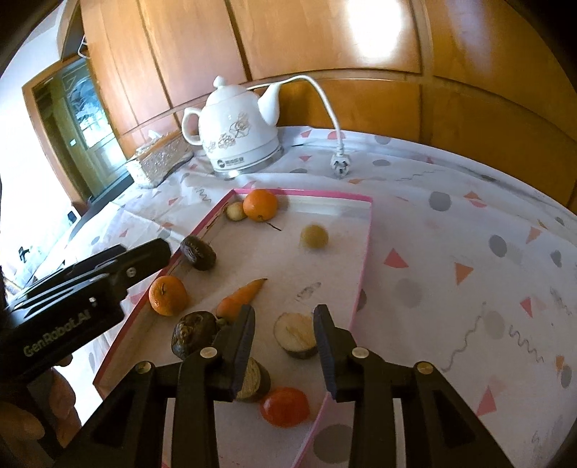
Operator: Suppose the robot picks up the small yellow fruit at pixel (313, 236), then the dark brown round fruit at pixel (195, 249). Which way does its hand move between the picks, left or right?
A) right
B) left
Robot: B)
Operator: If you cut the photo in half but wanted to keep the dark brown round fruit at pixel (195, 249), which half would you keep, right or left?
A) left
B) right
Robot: A)
